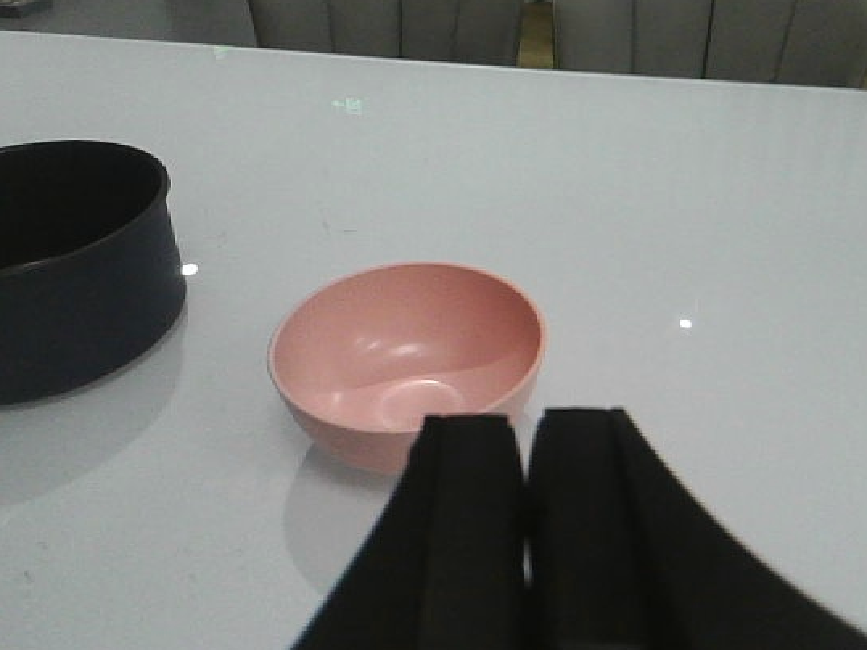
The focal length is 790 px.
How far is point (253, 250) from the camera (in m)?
0.568
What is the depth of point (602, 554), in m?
0.090
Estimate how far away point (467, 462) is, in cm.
10.4
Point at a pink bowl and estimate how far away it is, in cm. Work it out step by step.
Position in the image: (394, 345)
Edge pixels: (290, 411), (529, 301)
Apparent span = √((529 − 290)² + (411 − 301)²) = 263 px
Physical span ≈ 13.3 cm
Distance = focal length × physical span ÷ apparent span = 790 × 13.3 ÷ 263 = 40.0 cm
